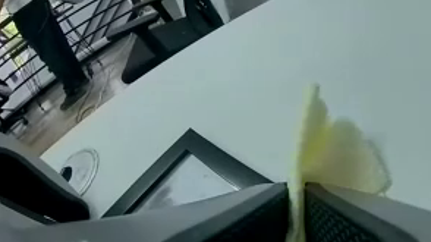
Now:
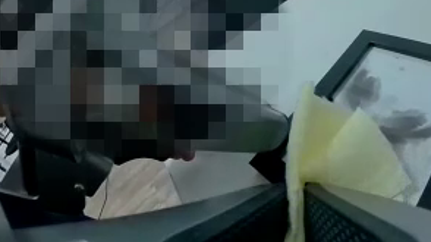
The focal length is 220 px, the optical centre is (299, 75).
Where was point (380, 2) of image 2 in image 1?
[239, 78]
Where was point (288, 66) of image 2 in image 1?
[121, 157]
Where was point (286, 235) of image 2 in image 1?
on the gripper
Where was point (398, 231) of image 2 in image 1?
on the gripper
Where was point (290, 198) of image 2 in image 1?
on the gripper
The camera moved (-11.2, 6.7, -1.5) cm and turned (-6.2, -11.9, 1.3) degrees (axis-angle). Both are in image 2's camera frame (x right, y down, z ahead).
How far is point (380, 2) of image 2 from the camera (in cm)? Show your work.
Same point in image 1: (239, 78)
Lens distortion: too large to triangulate
Depth by eye ≈ 25.0 cm
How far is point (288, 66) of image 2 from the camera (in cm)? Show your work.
Same point in image 1: (121, 157)
Lens distortion: too large to triangulate
Depth by eye ≈ 21.6 cm
